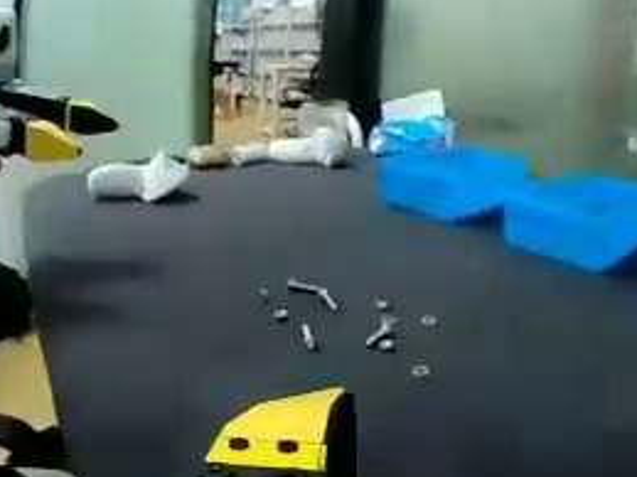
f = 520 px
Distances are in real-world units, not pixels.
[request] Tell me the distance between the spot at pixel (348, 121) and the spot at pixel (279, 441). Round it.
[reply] 89 cm
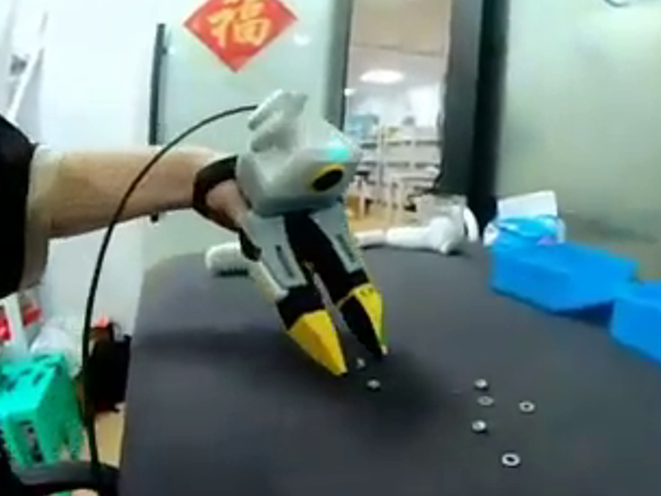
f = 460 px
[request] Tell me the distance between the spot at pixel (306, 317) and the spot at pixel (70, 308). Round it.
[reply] 185 cm
